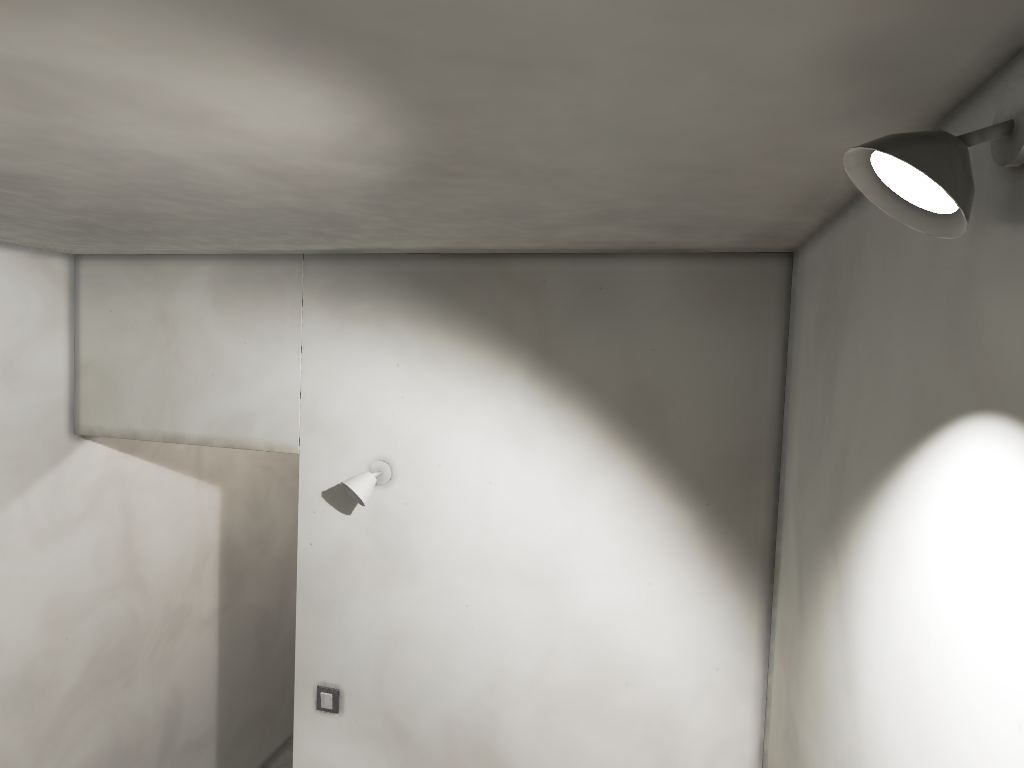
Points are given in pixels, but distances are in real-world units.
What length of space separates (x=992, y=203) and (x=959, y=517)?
34.1 cm

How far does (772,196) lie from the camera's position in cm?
117.8

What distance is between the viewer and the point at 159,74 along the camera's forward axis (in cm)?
74.1

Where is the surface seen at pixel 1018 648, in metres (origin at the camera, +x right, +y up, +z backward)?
(0.462, -0.241, -0.565)

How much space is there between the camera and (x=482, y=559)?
2.022 m

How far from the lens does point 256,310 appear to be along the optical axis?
219.8 cm

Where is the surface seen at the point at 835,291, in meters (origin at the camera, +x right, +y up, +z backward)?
(0.666, 0.190, -1.275)

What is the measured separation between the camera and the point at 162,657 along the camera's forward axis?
291.8 centimetres

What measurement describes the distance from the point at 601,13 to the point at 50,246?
2383mm

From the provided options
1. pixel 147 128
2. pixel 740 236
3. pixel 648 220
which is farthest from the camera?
pixel 740 236

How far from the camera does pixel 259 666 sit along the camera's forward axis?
143.12 inches

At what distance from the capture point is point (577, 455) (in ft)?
6.334

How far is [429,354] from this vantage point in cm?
204.1

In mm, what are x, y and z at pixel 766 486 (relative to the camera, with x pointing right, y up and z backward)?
(738, -297, -1796)

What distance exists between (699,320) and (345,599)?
59.21 inches

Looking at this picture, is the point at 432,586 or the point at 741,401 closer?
the point at 741,401

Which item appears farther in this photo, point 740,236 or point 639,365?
point 639,365

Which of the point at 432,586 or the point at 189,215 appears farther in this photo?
the point at 432,586

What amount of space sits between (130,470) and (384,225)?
1.890 m

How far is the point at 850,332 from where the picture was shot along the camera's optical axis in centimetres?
115.2

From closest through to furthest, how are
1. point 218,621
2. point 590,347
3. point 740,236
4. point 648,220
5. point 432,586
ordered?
point 648,220, point 740,236, point 590,347, point 432,586, point 218,621

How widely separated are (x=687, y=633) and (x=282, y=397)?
1.545 meters

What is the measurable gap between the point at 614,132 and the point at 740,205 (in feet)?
1.628
